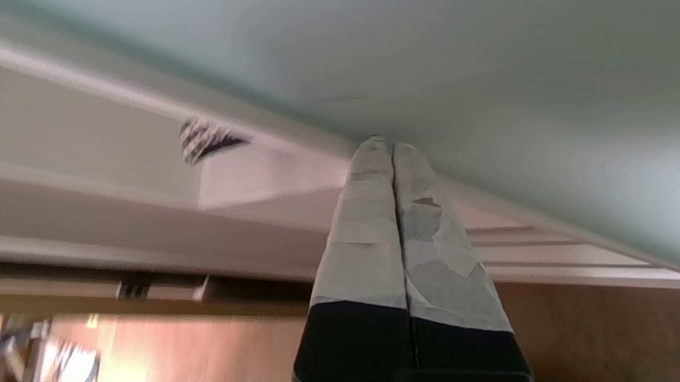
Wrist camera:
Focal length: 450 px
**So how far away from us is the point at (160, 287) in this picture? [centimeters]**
About 98.5 centimeters.

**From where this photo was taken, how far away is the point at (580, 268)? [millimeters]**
Estimated at 781 millimeters.

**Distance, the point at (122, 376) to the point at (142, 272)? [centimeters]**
I'd say 167.4 centimeters.

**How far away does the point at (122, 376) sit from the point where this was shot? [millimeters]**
Maybe 2284 millimeters.

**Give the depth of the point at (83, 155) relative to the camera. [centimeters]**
Around 73.2 centimeters.

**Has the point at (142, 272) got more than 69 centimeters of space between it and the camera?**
Yes

